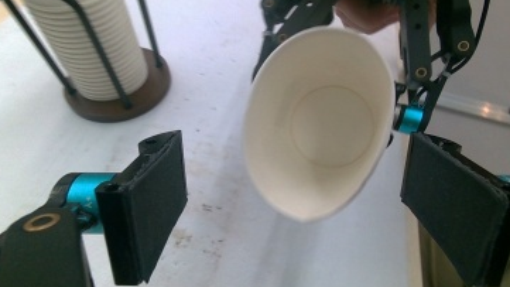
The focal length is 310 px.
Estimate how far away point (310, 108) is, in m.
0.148
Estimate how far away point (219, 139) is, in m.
0.295
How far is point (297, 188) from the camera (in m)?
0.141
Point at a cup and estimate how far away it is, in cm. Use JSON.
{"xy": [319, 116], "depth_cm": 14.8}
